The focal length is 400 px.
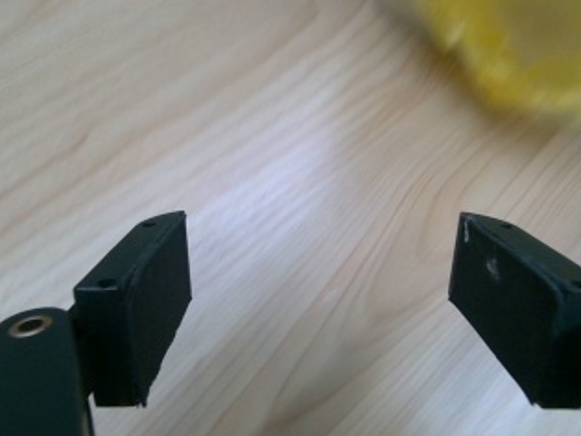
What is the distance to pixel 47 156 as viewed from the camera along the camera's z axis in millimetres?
156

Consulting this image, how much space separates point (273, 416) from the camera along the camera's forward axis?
117 mm

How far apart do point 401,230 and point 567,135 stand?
0.09 metres

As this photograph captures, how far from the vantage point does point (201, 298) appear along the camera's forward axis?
5.21 inches

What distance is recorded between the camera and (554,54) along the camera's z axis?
7.25 inches

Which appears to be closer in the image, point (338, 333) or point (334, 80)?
point (338, 333)

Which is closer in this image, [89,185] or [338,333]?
[338,333]

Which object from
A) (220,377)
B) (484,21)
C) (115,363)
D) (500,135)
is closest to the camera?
(115,363)

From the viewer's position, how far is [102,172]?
153 millimetres

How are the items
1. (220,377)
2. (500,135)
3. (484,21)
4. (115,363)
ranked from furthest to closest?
(484,21) → (500,135) → (220,377) → (115,363)

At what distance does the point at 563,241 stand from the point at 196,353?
13.5 centimetres

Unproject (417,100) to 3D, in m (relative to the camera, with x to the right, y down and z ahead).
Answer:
(0.056, -0.052, 0.177)

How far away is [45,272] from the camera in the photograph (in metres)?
0.13

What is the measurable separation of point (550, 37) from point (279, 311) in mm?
178

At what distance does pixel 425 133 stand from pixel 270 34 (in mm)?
89

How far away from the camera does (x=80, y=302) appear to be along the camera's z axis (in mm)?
67

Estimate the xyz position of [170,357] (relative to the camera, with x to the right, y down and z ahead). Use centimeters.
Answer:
(-3.7, 4.3, 12.3)

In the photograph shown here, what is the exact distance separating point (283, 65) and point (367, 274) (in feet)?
0.34

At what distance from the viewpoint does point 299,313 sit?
0.430ft

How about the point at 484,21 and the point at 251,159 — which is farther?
the point at 484,21

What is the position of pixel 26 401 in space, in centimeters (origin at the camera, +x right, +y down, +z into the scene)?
(-3.3, 2.3, 5.0)

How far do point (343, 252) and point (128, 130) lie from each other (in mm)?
101

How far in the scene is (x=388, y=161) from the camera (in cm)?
16.1
